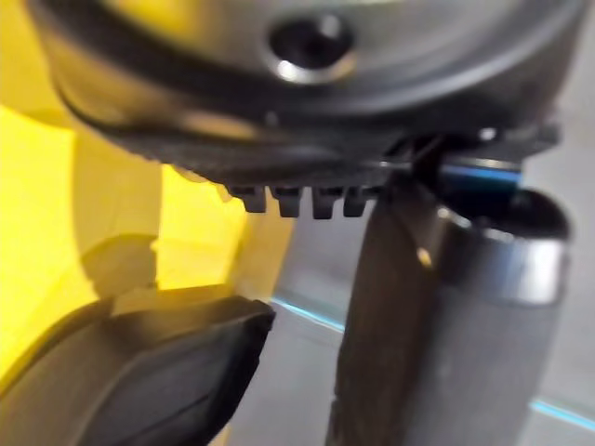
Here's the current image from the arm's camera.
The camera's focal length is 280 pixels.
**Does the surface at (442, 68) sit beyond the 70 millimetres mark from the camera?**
no

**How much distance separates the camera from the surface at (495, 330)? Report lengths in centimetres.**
4.6 centimetres

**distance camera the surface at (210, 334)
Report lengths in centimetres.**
21.0 centimetres

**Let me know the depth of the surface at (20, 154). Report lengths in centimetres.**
10.0 centimetres

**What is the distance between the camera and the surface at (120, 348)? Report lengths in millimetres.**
128 millimetres

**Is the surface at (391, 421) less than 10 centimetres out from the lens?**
yes

